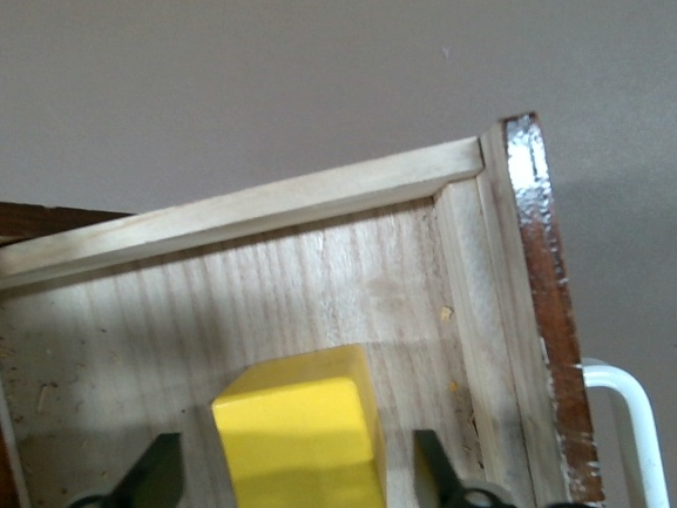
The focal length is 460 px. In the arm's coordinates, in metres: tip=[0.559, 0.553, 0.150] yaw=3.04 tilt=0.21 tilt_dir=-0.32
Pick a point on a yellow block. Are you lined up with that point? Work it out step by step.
Yellow block: pixel (302, 438)
Going straight down, the gripper lands at: (298, 445)
Offset right in the image ≈ 0.008 m
Offset up in the image ≈ 0.012 m
Image right, in the arm's axes = (cos(yaw), sin(yaw)) = (cos(3.04), sin(3.04)) = (-0.995, 0.101)
Image up, in the arm's axes = (-sin(yaw), cos(yaw)) = (-0.101, -0.995)
Move = offset right × image right + offset up × image up = 0.008 × (-0.995, 0.101) + 0.012 × (-0.101, -0.995) = (-0.009, -0.011) m
Target = tip + move = (0.559, 0.553) + (-0.009, -0.011) = (0.550, 0.542) m
Length of the move = √((-0.009)² + (-0.011)²) = 0.014 m
Lined up (within 0.02 m)? 0.014 < 0.02, so yes
